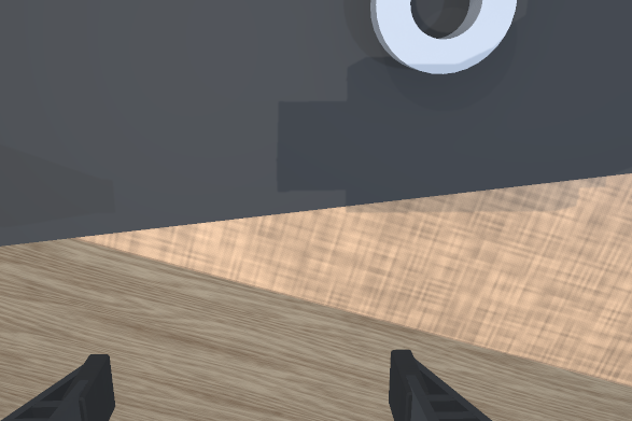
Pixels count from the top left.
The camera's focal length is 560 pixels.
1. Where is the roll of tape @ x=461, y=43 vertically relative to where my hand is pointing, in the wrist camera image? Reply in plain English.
Jog 85 mm up.
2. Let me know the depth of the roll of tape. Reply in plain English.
Depth: 254 mm.
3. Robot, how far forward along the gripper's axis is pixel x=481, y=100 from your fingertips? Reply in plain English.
158 mm along the approach axis.
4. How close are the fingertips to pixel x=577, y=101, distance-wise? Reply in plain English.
My estimate: 230 mm.
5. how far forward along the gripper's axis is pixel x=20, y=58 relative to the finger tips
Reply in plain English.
Roughly 161 mm ahead of the tips.
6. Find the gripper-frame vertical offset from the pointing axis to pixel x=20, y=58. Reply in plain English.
About 78 mm up.
